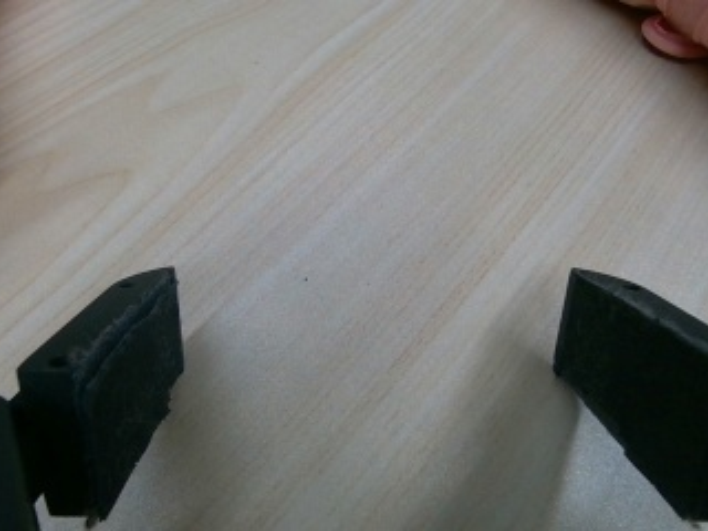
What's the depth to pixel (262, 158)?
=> Around 12.8 cm.
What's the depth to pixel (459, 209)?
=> Around 12.4 cm.
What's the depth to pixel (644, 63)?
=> Around 15.2 cm.
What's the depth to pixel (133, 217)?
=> Around 11.8 cm.
